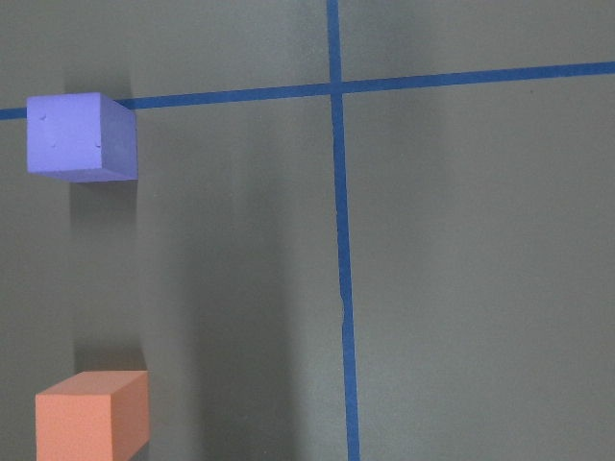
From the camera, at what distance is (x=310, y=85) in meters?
0.389

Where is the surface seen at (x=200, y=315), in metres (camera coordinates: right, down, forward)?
(-0.094, 0.076, 0.390)

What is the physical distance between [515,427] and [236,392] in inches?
9.26

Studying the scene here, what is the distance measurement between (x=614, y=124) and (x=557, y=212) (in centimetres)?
8.7

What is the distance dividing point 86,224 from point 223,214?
5.01 inches

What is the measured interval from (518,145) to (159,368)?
0.365m

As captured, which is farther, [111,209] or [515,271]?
[111,209]

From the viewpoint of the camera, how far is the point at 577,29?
372mm

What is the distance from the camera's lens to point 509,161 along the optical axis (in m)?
0.373

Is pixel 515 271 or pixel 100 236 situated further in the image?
pixel 100 236

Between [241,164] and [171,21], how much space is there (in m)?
0.147

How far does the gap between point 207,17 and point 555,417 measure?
45.6 cm

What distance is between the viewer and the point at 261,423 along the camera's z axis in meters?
0.383

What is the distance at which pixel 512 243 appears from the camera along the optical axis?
371 mm

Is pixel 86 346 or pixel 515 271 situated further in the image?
pixel 86 346

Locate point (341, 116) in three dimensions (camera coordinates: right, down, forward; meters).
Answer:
(0.029, -0.098, 0.386)

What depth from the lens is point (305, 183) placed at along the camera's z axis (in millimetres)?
387

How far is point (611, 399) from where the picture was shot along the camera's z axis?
360mm

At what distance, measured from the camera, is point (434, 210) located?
377mm

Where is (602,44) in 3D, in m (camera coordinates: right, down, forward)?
(0.247, -0.155, 0.370)

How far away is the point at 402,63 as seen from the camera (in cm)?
38.3
